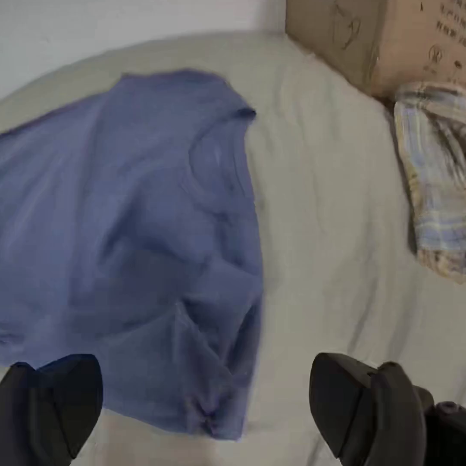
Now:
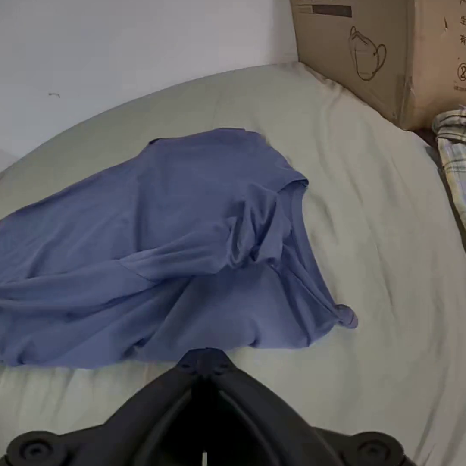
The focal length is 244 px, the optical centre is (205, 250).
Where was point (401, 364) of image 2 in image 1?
[325, 264]
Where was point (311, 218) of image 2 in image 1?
[253, 140]
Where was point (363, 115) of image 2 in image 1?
[329, 77]
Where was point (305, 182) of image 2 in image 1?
[253, 113]
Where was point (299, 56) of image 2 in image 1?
[286, 27]
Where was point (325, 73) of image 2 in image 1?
[306, 43]
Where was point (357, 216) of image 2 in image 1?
[297, 143]
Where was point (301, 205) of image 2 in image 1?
[245, 131]
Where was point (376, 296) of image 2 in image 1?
[303, 202]
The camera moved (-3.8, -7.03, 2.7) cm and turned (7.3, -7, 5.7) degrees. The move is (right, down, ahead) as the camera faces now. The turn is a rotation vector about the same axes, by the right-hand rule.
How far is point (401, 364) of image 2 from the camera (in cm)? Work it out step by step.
In image 1: (325, 264)
Lens distortion: too large to triangulate
Estimated depth ≈ 14.4 cm
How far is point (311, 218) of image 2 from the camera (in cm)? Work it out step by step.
In image 1: (253, 140)
Lens distortion: too large to triangulate
Estimated depth ≈ 25.3 cm
